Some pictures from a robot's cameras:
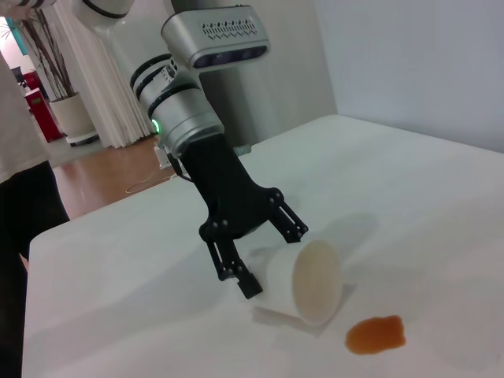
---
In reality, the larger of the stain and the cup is the cup.
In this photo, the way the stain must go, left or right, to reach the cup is left.
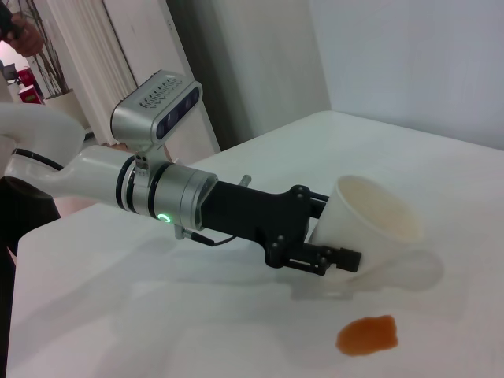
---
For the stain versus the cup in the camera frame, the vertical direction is down.
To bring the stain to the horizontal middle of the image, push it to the left.
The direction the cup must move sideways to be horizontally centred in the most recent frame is left.
